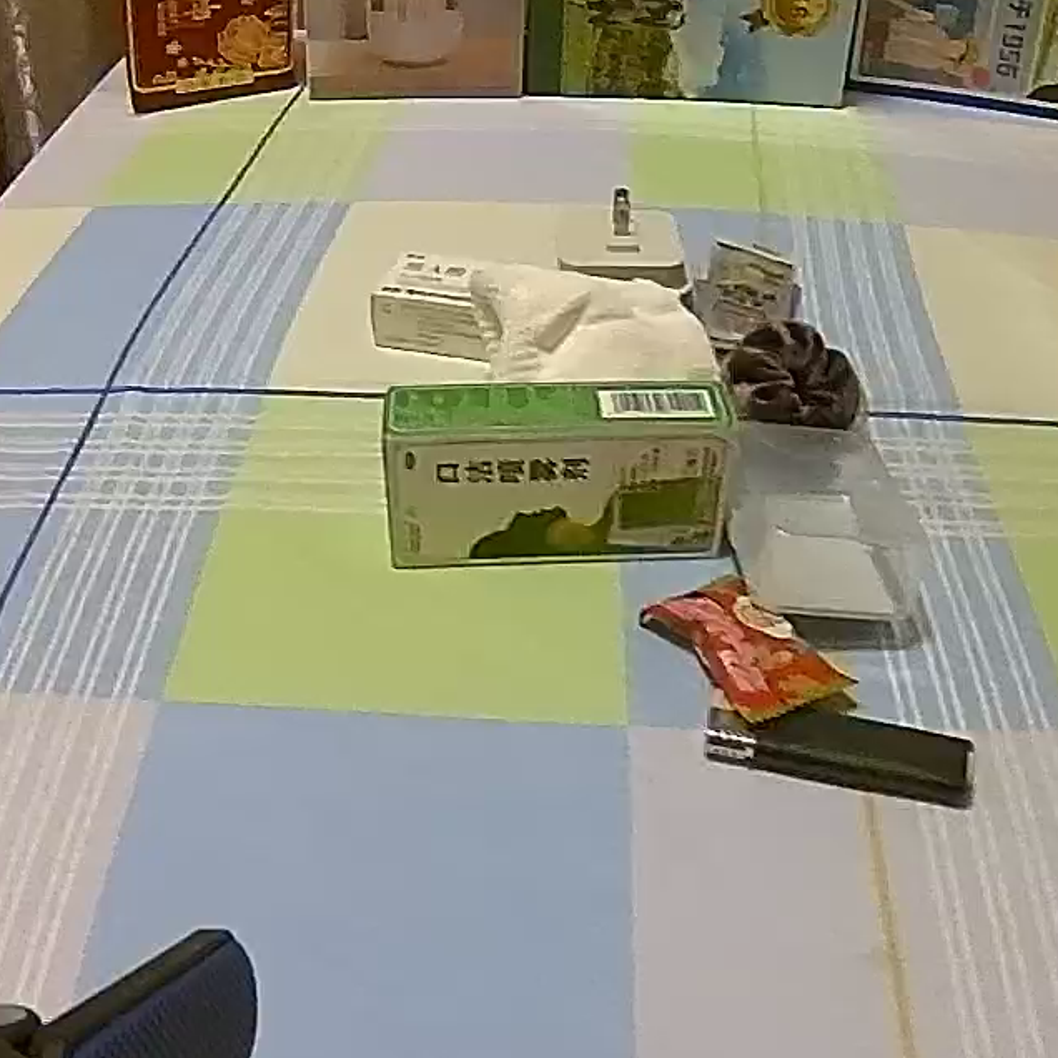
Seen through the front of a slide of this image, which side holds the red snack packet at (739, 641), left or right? right
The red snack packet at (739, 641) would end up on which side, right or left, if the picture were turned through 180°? left
